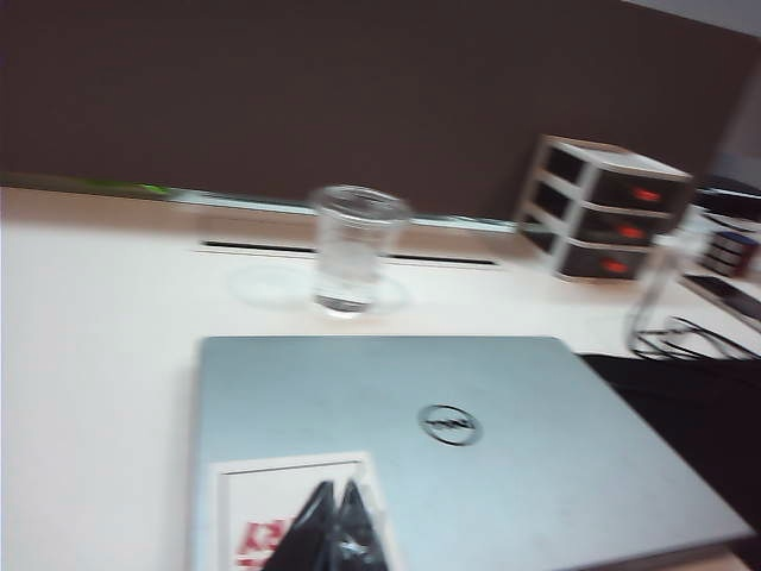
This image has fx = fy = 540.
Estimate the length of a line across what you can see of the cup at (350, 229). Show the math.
Physical size ≈ 11.9 cm
Edges: (319, 304), (367, 189)
Size in pixels = √((367 − 319)² + (304 − 189)²) = 125 px
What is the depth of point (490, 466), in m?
0.334
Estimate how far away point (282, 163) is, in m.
0.703
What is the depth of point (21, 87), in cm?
59.3
